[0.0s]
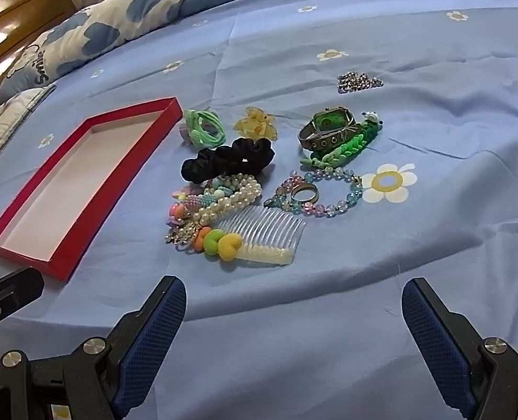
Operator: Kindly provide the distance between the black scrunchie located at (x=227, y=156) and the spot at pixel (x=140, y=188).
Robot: 12.1 cm.
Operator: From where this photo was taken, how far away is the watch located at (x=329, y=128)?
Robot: 30.7 cm.
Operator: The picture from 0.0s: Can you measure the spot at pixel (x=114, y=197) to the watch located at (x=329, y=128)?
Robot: 23.7 cm.
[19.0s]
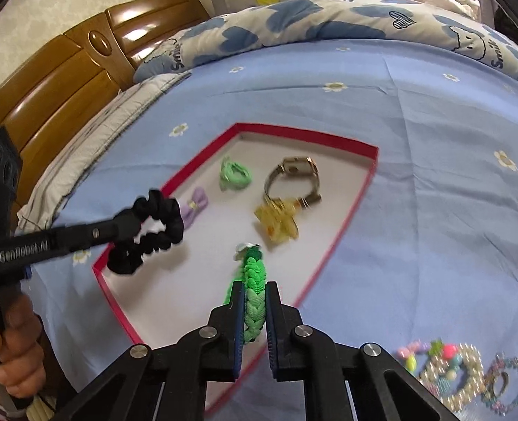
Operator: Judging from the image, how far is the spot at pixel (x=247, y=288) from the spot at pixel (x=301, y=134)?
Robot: 21.5 cm.
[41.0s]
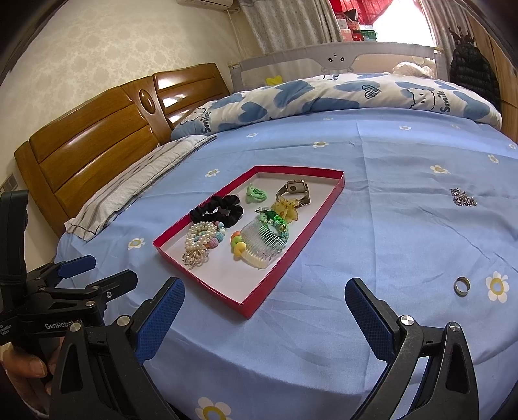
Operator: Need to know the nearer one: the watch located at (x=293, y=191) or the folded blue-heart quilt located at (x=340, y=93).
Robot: The watch.
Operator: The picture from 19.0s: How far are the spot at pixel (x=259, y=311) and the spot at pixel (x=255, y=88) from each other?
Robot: 46.5 cm.
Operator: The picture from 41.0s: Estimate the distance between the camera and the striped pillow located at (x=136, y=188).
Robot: 60.5 cm.
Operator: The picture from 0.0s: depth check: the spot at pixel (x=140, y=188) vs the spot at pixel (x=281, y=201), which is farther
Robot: The spot at pixel (x=140, y=188).
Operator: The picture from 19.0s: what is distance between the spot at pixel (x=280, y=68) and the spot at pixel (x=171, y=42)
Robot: 65.4 cm.
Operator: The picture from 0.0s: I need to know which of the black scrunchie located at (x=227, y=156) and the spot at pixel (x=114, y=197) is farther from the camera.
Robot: The spot at pixel (x=114, y=197).
